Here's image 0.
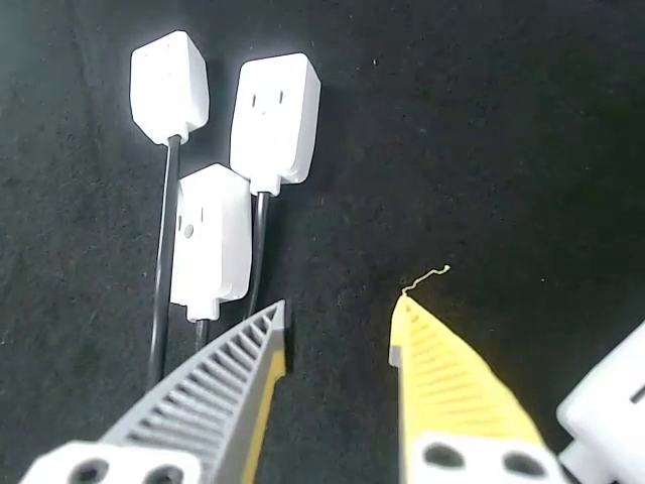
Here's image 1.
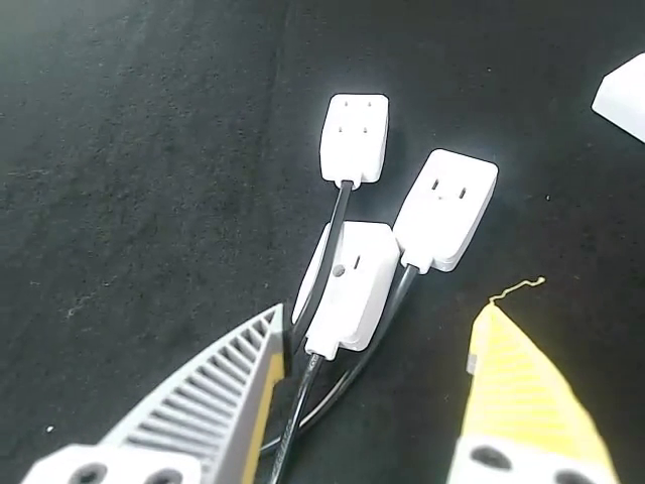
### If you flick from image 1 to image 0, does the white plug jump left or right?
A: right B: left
B

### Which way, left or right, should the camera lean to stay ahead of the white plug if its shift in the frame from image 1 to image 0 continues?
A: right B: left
B

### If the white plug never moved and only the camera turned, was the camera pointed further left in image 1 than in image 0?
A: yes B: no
A

